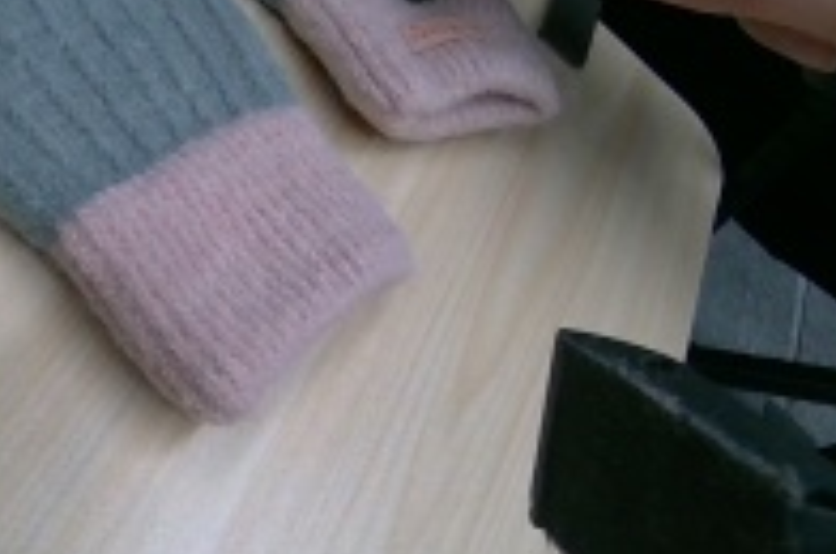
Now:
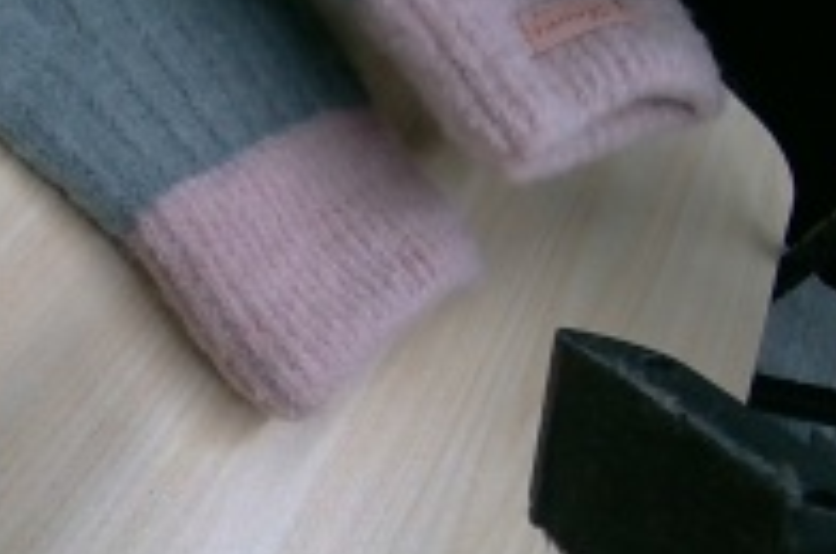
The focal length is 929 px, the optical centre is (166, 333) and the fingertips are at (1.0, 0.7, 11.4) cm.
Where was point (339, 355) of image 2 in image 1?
[265, 358]
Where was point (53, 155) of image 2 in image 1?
out of view
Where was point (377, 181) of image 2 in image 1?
[302, 180]
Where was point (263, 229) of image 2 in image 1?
[187, 235]
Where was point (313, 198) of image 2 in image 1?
[237, 201]
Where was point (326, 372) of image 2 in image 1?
[253, 376]
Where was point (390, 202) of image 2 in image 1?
[315, 201]
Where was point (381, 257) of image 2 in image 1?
[307, 258]
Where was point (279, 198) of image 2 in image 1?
[203, 202]
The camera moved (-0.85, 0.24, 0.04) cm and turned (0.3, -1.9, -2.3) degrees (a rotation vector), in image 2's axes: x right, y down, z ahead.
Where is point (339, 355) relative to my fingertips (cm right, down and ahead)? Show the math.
Same point in image 1: (265, 358)
Lens distortion: small
With the camera's turn undone = (265, 358) rotated by (-0.3, 1.9, 2.3) degrees = (295, 368)
Disparity in x = 295 − 339 = -44 px
Pixels from centre = 295 − 166 = 129 px
Depth = (focal length × move right − pixels from centre × move ahead) / disparity = (929 × (-0.85) − 129 × 0.04) / (-44) = (-789.65 − 5.16) / (-44) = -794.81 / (-44) = 18.1 cm
Right of the camera = (x − centre x) × depth / focal length = (339 − 166) × 18.1 / 929 = 3.4 cm
Down from the camera = (y − centre y) × depth / focal length = (355 − 333) × 18.1 / 929 = 0.4 cm
From the fingertips = (right, down, depth) − fingertips = (3.4, 0.4, 18.1) − (1.0, 0.7, 11.4) = (2.4, -0.3, 6.7) cm
Between the fingers? no
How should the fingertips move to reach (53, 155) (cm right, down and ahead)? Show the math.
Same point in image 1: out of view, so can't triangulate
Depth by eye ≈ 18.7 cm
Right of the camera = (x − centre x) × depth / focal length = (53 − 166) × 18.7 / 929 = -2.3 cm
Down from the camera = (y − centre y) × depth / focal length = (155 − 333) × 18.7 / 929 = -3.6 cm
From the fingertips = (right, down, depth) − fingertips = (-2.3, -3.6, 18.7) − (1.0, 0.7, 11.4) = (-3.3, -4.3, 7.3) cm
Between the fingers? no
